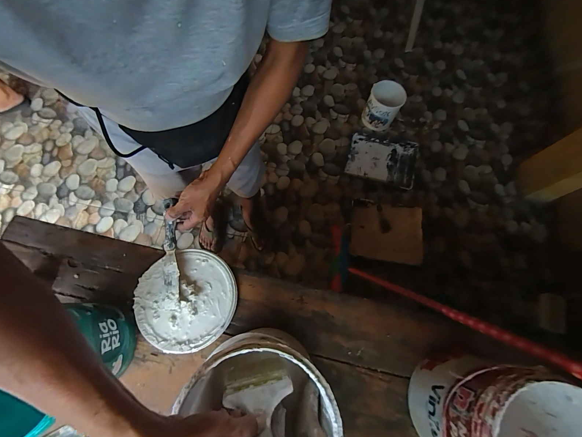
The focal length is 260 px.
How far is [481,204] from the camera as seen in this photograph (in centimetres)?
147.3

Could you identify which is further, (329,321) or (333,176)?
(333,176)

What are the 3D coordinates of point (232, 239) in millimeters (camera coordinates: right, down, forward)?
(-289, 104, 1286)

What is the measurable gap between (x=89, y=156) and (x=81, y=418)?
1.591 m

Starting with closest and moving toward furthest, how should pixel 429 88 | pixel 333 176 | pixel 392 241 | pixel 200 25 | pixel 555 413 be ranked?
pixel 200 25 → pixel 555 413 → pixel 392 241 → pixel 333 176 → pixel 429 88

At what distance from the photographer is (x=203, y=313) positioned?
0.480m

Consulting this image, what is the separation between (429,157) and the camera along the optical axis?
4.870ft

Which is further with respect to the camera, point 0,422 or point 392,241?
point 392,241

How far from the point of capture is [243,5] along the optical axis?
242 millimetres

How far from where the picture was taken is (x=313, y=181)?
141.6 cm

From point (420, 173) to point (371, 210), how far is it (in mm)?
416

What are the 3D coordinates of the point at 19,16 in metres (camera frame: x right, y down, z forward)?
(-0.187, -0.139, 0.177)

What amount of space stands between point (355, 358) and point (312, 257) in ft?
2.555

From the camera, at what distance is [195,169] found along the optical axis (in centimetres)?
69.8

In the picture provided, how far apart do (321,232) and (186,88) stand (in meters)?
1.072

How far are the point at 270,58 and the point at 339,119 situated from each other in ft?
4.120

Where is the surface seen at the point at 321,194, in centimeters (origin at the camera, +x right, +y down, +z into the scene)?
(16.3, -12.7, 138.1)

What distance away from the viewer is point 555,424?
379 mm

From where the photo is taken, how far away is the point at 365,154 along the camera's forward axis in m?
1.450

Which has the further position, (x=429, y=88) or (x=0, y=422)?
(x=429, y=88)

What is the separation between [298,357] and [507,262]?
4.875ft

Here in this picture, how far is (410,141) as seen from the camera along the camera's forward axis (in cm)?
146.0

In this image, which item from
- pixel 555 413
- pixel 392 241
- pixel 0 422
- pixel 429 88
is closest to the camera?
pixel 0 422
